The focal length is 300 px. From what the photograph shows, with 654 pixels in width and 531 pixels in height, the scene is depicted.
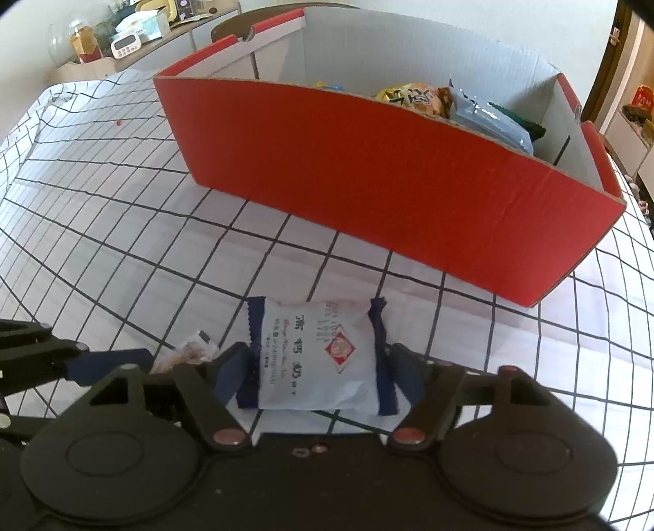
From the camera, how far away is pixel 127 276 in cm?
19.8

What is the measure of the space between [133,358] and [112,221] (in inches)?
6.09

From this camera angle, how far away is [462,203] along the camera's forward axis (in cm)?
13.0

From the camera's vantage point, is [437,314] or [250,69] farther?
[250,69]

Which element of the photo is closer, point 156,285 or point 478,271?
point 478,271

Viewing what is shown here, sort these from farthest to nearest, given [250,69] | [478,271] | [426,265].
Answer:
[250,69]
[426,265]
[478,271]

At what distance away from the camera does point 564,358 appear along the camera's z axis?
0.153m

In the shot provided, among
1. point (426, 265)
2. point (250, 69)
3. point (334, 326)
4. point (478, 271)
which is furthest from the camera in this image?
point (250, 69)

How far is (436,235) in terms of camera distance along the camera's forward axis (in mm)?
161

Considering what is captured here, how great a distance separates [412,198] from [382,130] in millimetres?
42

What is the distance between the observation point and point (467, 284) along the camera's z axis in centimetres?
18.4

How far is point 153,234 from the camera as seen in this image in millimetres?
217

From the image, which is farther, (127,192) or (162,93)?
(127,192)

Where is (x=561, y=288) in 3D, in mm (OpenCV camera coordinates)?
(182, 8, 178)

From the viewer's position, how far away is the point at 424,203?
0.144 meters

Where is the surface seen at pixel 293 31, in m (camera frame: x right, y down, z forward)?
(-0.029, -0.256, 0.237)

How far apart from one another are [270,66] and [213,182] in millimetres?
137

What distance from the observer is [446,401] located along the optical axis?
68 millimetres

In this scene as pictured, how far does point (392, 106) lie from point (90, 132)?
48.8 centimetres

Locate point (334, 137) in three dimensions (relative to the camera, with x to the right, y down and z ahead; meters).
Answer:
(0.006, -0.066, 0.133)

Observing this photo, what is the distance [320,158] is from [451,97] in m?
0.127

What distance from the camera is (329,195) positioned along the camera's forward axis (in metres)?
0.177

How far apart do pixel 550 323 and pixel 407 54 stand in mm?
282
